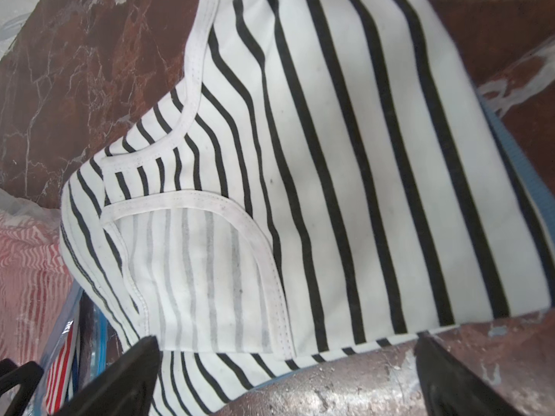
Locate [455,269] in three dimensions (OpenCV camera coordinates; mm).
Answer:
(74, 24, 106)

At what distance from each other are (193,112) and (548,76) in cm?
17.8

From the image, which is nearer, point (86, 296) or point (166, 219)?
point (166, 219)

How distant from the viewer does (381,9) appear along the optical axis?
0.350 feet

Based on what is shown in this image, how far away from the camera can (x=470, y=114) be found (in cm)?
10.3

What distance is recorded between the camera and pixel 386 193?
11.6 cm

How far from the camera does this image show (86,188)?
0.707 feet

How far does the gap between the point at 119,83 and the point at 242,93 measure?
0.186m

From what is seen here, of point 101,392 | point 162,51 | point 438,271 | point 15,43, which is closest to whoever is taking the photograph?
point 101,392

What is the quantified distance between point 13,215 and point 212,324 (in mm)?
315

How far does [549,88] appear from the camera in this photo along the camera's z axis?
11.0 centimetres

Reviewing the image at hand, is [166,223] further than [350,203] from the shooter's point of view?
Yes

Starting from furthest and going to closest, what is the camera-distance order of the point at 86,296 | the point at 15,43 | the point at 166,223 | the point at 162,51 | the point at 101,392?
the point at 15,43, the point at 86,296, the point at 162,51, the point at 166,223, the point at 101,392

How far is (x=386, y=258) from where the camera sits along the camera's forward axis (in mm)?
118

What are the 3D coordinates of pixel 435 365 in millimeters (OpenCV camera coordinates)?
(51, 47, 83)

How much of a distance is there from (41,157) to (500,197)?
45.3cm

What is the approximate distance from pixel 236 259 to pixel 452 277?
10.7 cm

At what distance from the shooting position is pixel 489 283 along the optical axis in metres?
0.100

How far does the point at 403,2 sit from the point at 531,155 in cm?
8.5

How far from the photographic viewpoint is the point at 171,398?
18.8 cm

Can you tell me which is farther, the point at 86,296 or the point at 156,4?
the point at 86,296

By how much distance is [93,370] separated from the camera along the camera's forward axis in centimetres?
27.5

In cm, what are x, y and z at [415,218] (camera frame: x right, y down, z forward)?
(6.1, 0.4, 11.3)
